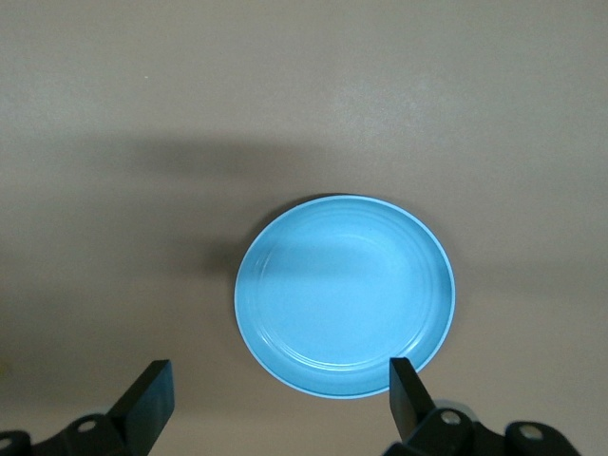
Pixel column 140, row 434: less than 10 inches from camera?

Yes

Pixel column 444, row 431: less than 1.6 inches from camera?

No

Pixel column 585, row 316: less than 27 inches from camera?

Yes

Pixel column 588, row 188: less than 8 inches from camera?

No

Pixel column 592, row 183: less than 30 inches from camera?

Yes

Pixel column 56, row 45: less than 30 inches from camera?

Yes

